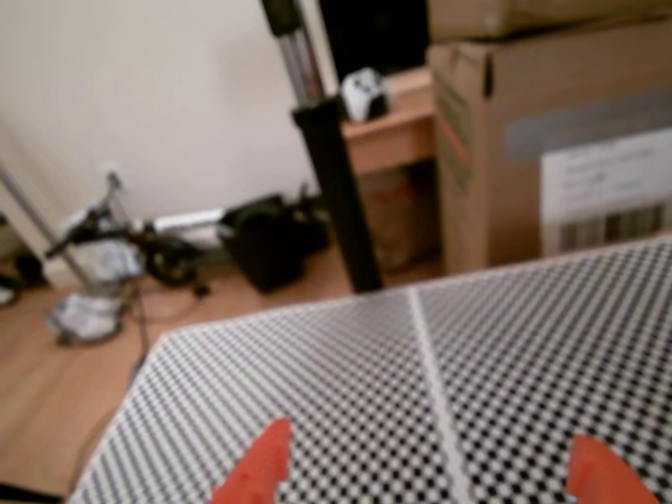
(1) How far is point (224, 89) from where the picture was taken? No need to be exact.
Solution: 1063 millimetres
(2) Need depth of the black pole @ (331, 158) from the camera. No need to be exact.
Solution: 341 millimetres
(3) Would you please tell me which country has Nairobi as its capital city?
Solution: Kenya
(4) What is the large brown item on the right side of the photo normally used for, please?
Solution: Storing or shipping goods
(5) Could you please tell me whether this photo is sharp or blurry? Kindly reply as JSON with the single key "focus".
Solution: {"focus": "blurry"}
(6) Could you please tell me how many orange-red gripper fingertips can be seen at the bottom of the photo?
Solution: Two
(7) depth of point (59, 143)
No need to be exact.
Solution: 1136 millimetres
